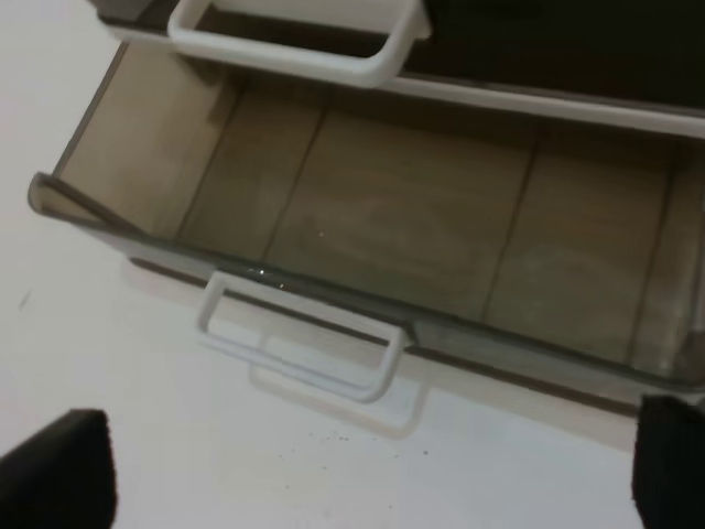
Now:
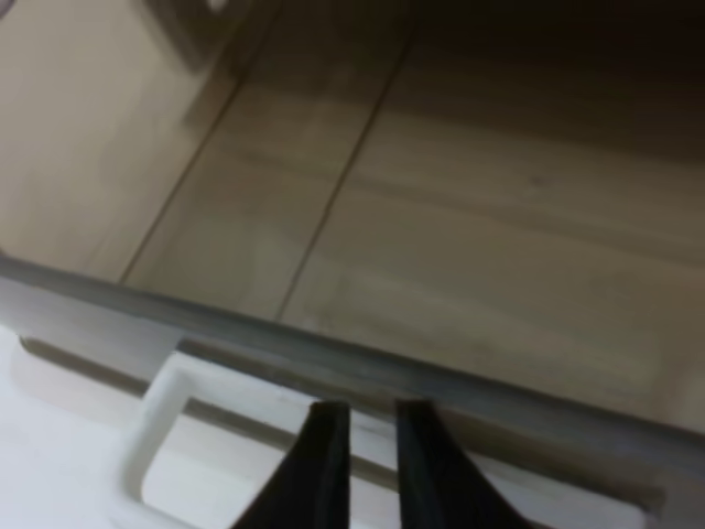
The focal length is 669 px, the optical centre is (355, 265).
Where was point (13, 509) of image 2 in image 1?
[116, 346]
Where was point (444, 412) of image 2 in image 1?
on the gripper
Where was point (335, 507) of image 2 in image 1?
on the gripper
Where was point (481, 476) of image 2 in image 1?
on the gripper
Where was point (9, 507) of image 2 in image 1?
[113, 345]
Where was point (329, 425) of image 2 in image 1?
on the gripper
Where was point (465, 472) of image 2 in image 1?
on the gripper
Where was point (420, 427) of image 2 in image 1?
on the gripper
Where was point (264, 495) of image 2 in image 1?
on the gripper
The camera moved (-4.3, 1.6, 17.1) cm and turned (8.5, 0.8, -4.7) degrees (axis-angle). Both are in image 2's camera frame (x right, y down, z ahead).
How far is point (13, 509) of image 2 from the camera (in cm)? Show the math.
Match in image 1: (116, 346)
Lens distortion: small
With the camera's turn undone = (116, 346) rotated by (-8.5, -0.8, 4.7) degrees = (88, 429)
Disparity in y = 429 − 509 = -80 px
Pixels from centre = 429 − 265 = 164 px
Depth = (focal length × move down − pixels from centre × move ahead) / disparity = (669 × 1.6 − 164 × 17.1) / (-80) = (1070.4 − 2804.4) / (-80) = -1734 / (-80) = 21.7 cm
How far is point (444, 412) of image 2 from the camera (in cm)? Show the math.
Match in image 1: it moves with the camera, so can't triangulate
Estimated depth ≈ 10.8 cm
